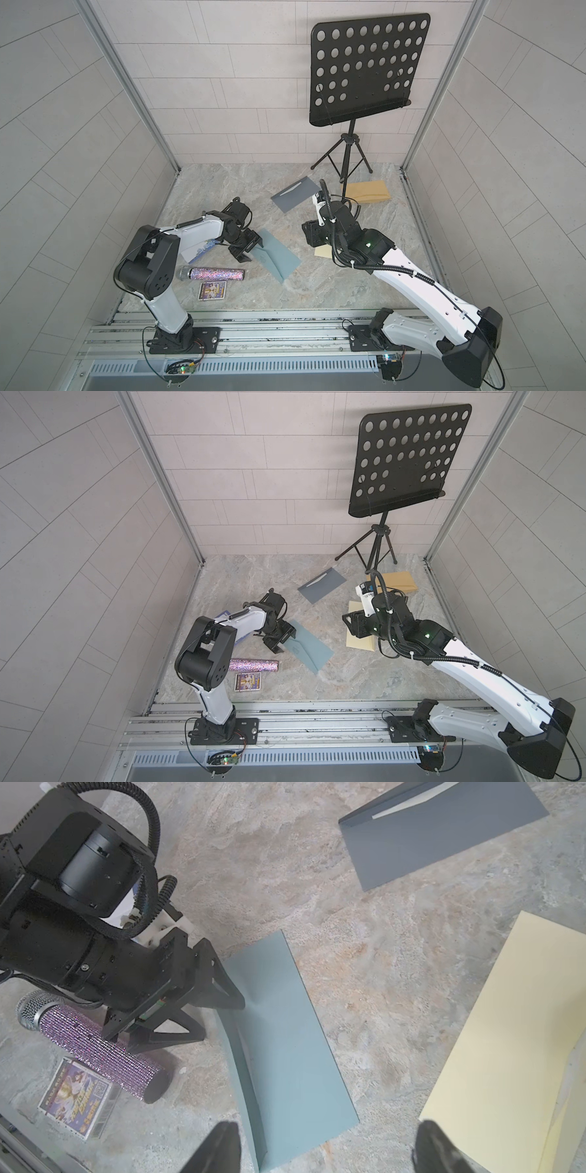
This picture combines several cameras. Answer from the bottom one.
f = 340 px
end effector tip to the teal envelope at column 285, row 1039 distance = 28.2 centimetres.
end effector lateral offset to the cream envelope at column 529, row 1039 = Right by 18.5 centimetres.
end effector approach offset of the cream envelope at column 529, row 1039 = 17.6 centimetres.
